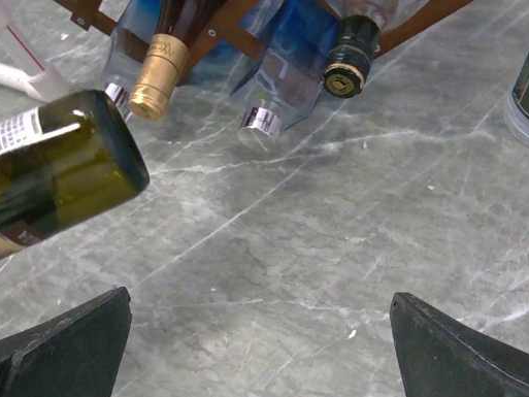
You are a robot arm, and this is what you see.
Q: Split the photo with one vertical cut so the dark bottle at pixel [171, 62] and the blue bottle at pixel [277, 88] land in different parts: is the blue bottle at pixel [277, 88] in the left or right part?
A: right
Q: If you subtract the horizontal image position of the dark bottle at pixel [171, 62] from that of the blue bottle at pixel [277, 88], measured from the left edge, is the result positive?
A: yes
